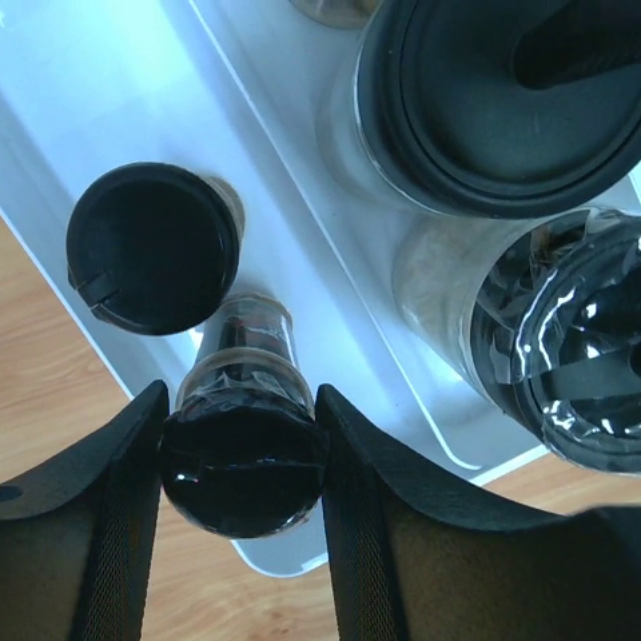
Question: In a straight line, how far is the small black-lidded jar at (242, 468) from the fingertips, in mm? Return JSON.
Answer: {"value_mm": 37}

